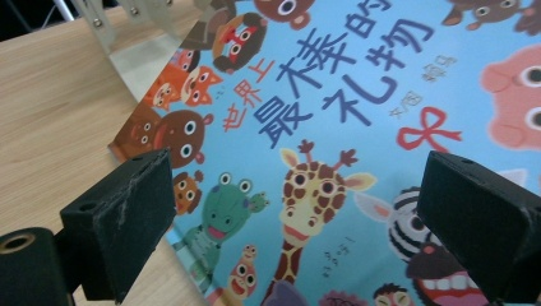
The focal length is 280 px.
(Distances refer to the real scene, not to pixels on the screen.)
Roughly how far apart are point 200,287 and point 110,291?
3.75 inches

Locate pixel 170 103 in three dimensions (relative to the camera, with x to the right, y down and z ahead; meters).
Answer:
(-0.076, -0.038, 0.211)

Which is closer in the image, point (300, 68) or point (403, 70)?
point (403, 70)

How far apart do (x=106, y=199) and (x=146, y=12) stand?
0.34m

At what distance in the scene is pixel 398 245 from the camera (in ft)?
0.41

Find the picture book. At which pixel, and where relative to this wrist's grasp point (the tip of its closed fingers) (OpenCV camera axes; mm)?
(356, 128), offset (35, -21, 31)

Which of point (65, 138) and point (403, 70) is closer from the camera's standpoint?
point (403, 70)

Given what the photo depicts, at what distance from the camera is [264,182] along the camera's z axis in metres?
0.16

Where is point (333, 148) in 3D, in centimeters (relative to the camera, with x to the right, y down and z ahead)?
(3.3, -0.3, 14.7)

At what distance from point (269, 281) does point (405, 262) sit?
0.07 m

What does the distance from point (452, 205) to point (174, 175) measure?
161 mm

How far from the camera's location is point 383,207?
130 millimetres

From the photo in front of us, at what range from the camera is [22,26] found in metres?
1.23

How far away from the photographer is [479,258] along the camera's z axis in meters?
0.07

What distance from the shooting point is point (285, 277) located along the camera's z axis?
0.14 metres

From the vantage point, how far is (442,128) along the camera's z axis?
5.06 inches

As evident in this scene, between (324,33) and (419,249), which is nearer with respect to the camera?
(419,249)

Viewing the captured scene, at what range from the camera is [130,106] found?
265 millimetres
